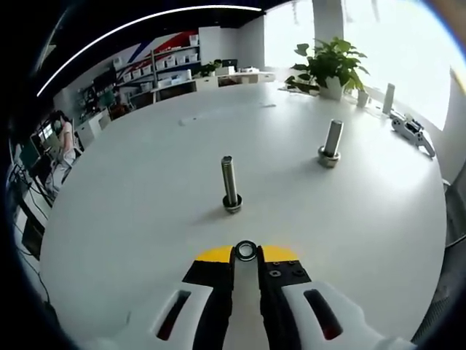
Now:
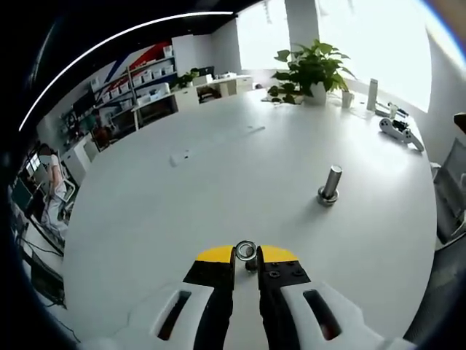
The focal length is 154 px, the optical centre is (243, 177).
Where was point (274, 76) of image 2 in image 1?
[292, 67]
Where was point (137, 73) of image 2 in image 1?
[161, 57]
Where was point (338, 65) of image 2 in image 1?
[355, 64]
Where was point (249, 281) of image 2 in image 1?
[227, 221]
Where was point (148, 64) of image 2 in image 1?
[172, 50]
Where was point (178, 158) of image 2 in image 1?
[187, 120]
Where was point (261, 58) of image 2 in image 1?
[284, 56]
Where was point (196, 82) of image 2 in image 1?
[219, 72]
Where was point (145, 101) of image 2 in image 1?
[165, 84]
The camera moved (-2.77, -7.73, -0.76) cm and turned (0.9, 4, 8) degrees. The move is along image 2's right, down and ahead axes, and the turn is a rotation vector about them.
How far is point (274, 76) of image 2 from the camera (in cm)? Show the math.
In image 1: (292, 67)
Lens distortion: too large to triangulate
Estimated depth ≈ 66.4 cm
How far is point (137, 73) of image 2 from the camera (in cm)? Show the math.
In image 1: (161, 57)
Lens distortion: too large to triangulate
Estimated depth ≈ 279.8 cm
